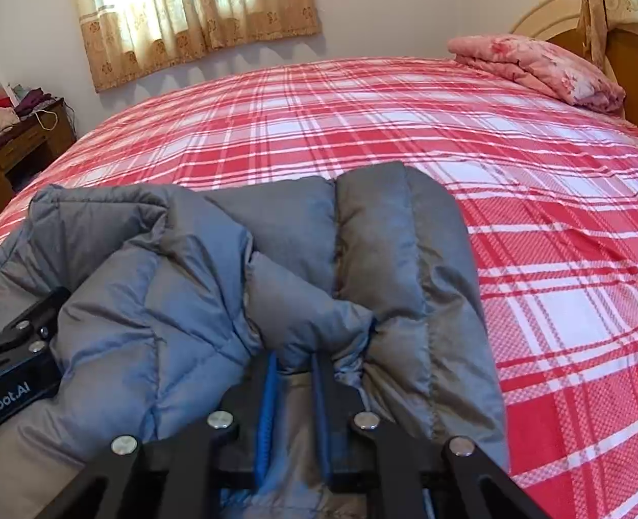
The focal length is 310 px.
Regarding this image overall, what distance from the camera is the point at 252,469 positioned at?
0.06 metres

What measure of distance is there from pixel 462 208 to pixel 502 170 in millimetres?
109

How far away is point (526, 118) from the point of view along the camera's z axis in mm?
447

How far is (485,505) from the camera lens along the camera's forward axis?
0.04 m

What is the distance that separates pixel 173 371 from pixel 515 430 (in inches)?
6.01

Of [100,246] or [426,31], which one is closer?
[100,246]

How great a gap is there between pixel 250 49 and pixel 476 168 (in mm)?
1939

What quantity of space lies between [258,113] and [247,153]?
19.7 centimetres

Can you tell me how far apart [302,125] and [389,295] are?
367 millimetres

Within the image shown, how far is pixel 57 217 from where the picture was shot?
5.13 inches

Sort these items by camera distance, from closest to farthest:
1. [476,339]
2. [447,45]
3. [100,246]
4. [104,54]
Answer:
[476,339] < [100,246] < [447,45] < [104,54]

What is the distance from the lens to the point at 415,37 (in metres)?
1.65

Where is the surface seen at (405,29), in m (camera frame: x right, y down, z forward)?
(0.610, -1.532, 1.618)

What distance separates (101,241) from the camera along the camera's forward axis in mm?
132

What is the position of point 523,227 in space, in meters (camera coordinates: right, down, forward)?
(0.172, -0.030, 0.220)

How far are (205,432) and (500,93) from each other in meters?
0.82

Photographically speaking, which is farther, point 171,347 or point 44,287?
point 44,287

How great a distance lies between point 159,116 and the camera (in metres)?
0.66

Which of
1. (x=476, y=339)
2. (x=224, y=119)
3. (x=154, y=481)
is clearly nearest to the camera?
(x=154, y=481)

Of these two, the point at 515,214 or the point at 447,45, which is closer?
the point at 515,214

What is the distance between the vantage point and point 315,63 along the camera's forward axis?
101.2 cm

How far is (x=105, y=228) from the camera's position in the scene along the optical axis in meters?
0.13

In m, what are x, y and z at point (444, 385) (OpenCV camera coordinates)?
(0.044, 0.042, 0.096)
